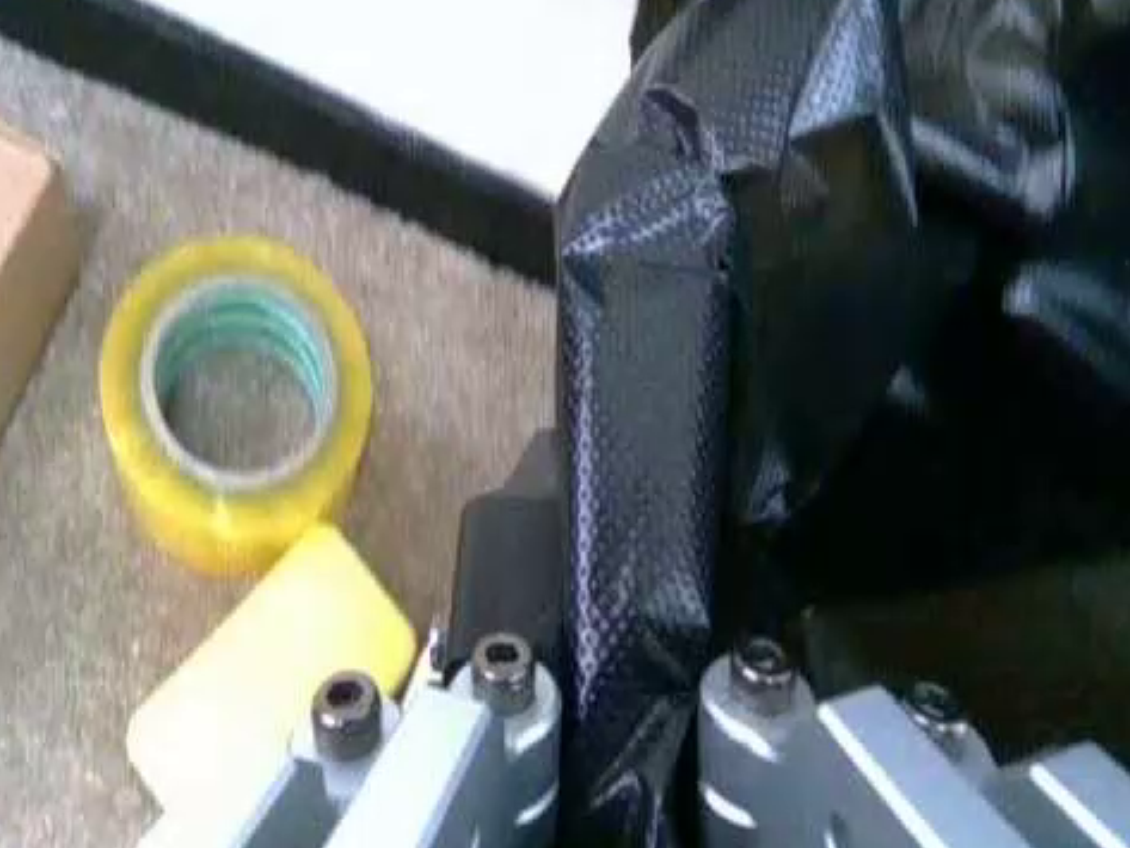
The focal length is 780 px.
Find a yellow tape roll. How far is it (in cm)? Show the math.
Position in the image: (240, 290)
Edge pixels: (103, 407), (371, 407)
Span in the image = 371 − 103 = 268 px
Physical span ≈ 11.7 cm
Depth = focal length × physical span ÷ span in the image = 780 × 11.7 ÷ 268 = 34.1 cm
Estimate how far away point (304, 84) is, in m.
0.41
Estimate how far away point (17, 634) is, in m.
0.33
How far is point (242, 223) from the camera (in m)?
0.43
